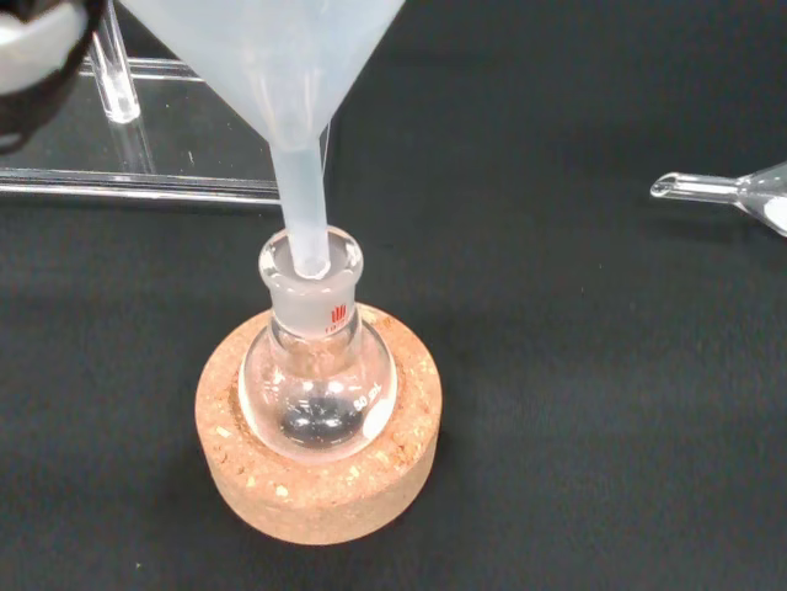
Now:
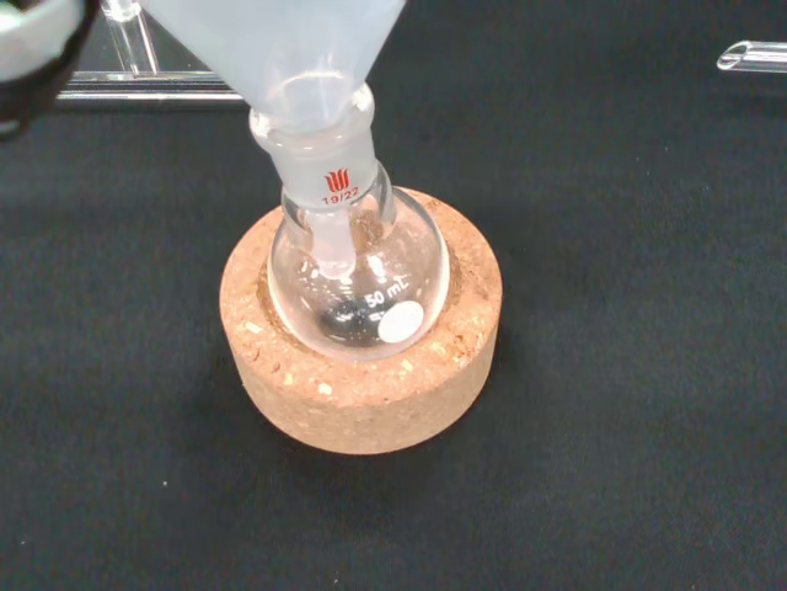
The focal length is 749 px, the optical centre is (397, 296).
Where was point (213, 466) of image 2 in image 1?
[181, 551]
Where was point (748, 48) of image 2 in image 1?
[676, 179]
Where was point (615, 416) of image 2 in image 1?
[536, 517]
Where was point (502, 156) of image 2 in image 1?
[456, 267]
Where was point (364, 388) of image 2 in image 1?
[316, 492]
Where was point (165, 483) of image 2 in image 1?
[138, 565]
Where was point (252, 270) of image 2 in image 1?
[225, 377]
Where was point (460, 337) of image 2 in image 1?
[402, 447]
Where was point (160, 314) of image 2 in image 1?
[141, 405]
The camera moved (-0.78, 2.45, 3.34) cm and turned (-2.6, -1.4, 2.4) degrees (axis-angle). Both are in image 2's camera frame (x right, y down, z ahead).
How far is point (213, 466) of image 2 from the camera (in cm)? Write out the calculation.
Match in image 1: (181, 551)
Lens distortion: small
Without the rotation = (181, 551) rotated by (2.6, 1.4, -2.4) degrees = (214, 520)
Disparity in y = 520 − 466 = 54 px
Pixels from centre = 520 − 296 = 224 px
Depth = (focal length × move down − pixels from centre × move ahead) / disparity = (749 × 2.45 − 224 × 3.34) / 54 = (1835.05 − 748.16) / 54 = 1086.89 / 54 = 20.1 cm
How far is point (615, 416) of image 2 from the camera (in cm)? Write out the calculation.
Match in image 1: (536, 517)
Lens distortion: small
Without the rotation = (536, 517) rotated by (2.6, 1.4, -2.4) degrees = (562, 475)
Disparity in y = 475 − 416 = 59 px
Pixels from centre = 475 − 296 = 179 px
Depth = (focal length × move down − pixels from centre × move ahead) / disparity = (749 × 2.45 − 179 × 3.34) / 59 = (1835.05 − 597.86) / 59 = 1237.19 / 59 = 21.0 cm
